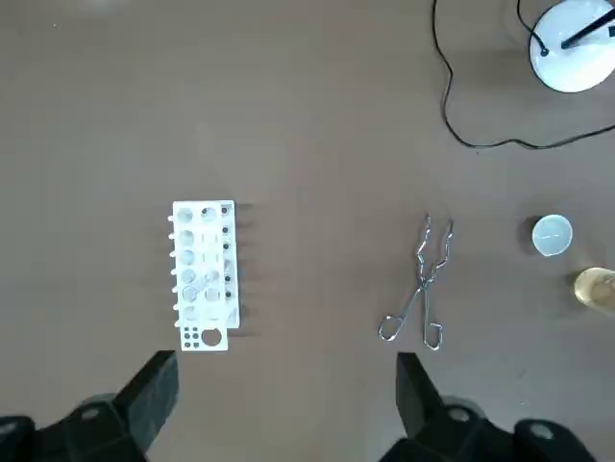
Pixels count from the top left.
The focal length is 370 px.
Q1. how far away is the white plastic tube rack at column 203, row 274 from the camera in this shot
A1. 0.548m

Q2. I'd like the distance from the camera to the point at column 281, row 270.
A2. 0.639m

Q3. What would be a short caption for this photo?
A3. Lab items spread out beneath a robot gripper

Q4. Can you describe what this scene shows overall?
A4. A camera looks down on a plain grey-brown surface with a few lab-style items spread across it, seen past two black gripper fingers at the bottom edge. A white perforated rack stands on the left, and metal tongs and two small round containers are on the right. A white round base with a black cable is in the top right corner.

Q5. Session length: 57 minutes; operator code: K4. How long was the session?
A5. 57 minutes

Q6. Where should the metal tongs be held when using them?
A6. By the finger loops

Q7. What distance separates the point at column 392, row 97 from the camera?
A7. 0.598m

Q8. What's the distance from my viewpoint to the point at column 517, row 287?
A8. 0.638m

